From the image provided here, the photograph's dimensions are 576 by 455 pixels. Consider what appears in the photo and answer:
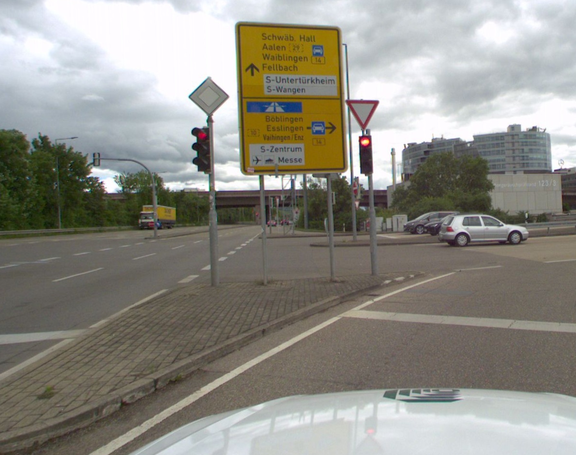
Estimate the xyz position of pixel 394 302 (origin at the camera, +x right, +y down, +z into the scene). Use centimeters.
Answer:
(181, 125, 768)

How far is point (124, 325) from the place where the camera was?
683 centimetres

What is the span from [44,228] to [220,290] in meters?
58.2

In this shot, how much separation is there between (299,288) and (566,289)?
205 inches

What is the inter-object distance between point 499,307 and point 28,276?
43.9 feet

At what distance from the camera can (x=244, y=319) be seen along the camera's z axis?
6718 mm

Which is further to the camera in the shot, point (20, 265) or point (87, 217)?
point (87, 217)

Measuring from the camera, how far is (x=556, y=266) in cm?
1132

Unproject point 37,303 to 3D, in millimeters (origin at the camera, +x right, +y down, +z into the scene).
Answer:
(-4370, 1371, 10281)

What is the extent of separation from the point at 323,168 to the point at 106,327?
532 centimetres

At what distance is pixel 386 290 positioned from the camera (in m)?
9.11

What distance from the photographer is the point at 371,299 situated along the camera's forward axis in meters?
8.25

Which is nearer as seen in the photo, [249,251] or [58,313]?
[58,313]

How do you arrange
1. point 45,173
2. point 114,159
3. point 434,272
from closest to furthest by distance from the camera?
1. point 434,272
2. point 114,159
3. point 45,173

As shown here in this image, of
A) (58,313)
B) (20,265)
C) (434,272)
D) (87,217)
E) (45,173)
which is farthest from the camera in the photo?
(87,217)

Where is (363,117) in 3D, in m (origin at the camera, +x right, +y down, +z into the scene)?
(1.87, -2.67, 11.31)

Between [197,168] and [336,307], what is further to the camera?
[197,168]

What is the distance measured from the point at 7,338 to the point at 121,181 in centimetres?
8531

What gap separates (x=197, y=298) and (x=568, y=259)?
34.8ft

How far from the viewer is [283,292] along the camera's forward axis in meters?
8.93

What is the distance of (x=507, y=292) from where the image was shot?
7.95 m

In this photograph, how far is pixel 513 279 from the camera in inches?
374

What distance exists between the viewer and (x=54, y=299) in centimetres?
1074
